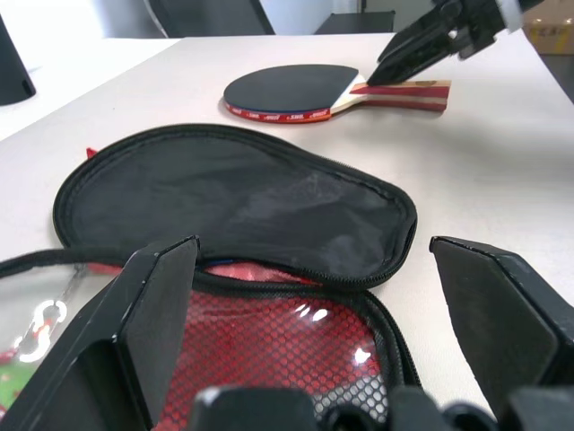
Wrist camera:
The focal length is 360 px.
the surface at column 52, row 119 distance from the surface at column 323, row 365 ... 42.7 centimeters
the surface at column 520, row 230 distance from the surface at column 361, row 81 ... 24.4 centimeters
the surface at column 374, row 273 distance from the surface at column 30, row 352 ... 17.5 centimeters
